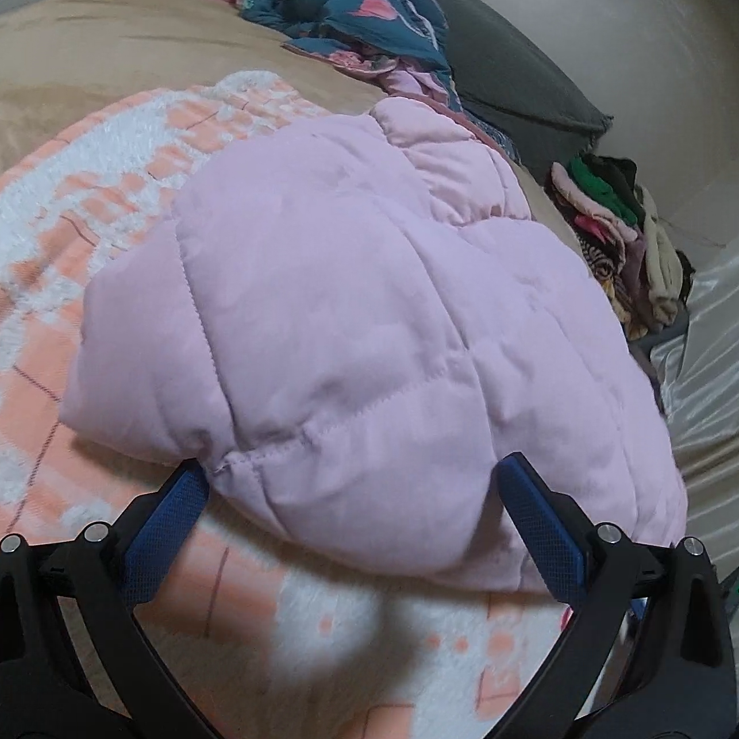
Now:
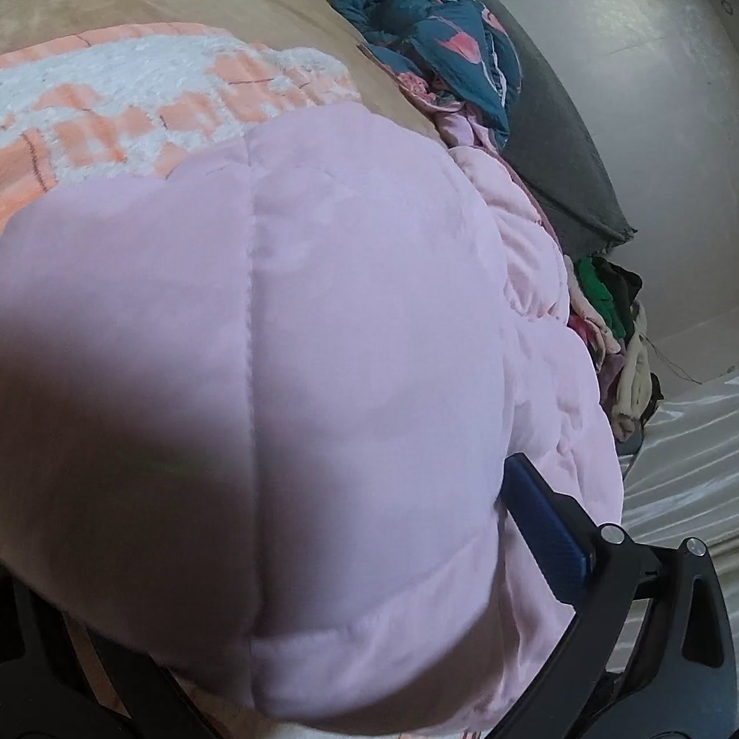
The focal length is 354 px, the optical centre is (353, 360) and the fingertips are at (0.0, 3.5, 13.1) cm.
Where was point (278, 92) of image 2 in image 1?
[226, 120]
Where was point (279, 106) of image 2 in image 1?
[232, 130]
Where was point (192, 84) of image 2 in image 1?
[160, 141]
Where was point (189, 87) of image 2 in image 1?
[158, 144]
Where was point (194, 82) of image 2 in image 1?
[160, 139]
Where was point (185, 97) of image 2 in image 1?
[159, 153]
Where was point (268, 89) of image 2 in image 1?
[218, 121]
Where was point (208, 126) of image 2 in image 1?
[185, 166]
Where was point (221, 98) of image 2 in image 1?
[185, 142]
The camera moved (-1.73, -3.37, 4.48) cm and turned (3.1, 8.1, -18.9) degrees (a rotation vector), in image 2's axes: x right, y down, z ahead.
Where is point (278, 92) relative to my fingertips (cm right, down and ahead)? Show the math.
In image 1: (226, 120)
Lens distortion: too large to triangulate
Depth ≈ 20.9 cm
Right of the camera ≈ -5.7 cm
Down from the camera ≈ -20.6 cm
From the fingertips = (right, down, depth) - fingertips = (-5.7, -20.6, 20.9) - (0.0, 3.5, 13.1) = (-5.7, -24.1, 7.8) cm
Would closing now pinch that exact spot? no
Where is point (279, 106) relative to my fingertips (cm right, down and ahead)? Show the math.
In image 1: (232, 130)
Lens distortion: too large to triangulate
Depth ≈ 20.6 cm
Right of the camera ≈ -5.4 cm
Down from the camera ≈ -18.7 cm
From the fingertips = (right, down, depth) - fingertips = (-5.4, -18.7, 20.6) - (0.0, 3.5, 13.1) = (-5.4, -22.2, 7.5) cm
Would closing now pinch that exact spot? no
